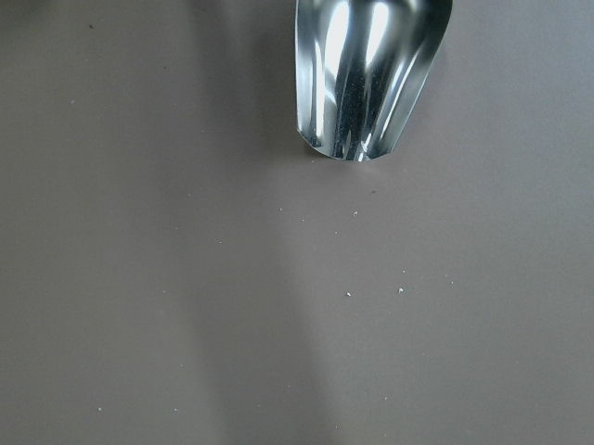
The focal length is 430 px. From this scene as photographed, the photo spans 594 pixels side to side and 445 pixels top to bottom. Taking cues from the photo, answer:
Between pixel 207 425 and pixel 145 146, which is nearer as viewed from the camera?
pixel 145 146

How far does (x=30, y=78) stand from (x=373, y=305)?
1.047 feet

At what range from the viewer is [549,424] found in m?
0.326

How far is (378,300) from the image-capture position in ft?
1.074

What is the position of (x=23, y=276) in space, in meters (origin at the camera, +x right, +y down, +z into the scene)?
(-0.226, 0.046, 0.352)

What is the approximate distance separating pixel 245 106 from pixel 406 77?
118mm

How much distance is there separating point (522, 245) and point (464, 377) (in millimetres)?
110

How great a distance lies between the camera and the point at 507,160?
0.308 metres

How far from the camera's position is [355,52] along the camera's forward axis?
287 mm

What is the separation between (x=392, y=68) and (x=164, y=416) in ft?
1.058

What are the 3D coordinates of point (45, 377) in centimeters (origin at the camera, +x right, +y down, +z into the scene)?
(-21.3, 13.2, 36.0)

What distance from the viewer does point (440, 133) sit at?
310 mm

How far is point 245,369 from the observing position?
0.343 meters

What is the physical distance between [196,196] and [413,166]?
165 millimetres

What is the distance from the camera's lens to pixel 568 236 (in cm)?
31.0

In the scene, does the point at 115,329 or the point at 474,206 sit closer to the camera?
the point at 474,206

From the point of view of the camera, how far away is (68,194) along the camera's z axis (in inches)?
13.40

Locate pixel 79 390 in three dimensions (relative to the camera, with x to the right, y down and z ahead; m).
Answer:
(-0.183, 0.142, 0.359)

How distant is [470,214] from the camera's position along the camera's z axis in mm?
314

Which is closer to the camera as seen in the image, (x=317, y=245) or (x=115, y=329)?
(x=317, y=245)

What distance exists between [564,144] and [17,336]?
1.489 ft
